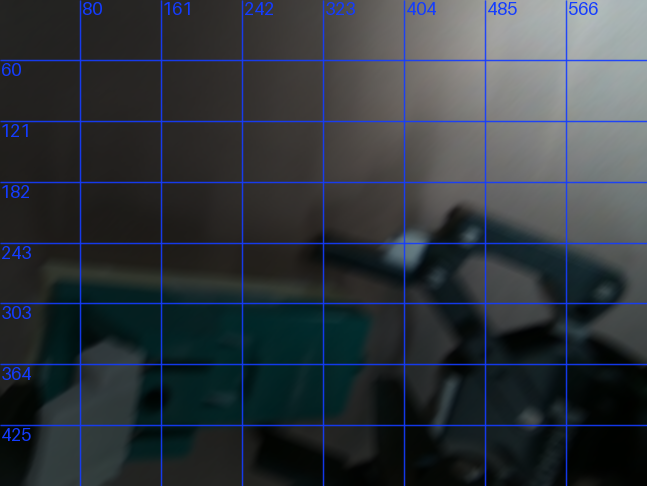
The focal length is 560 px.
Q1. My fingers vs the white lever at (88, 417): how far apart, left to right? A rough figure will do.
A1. 29 mm to the left.

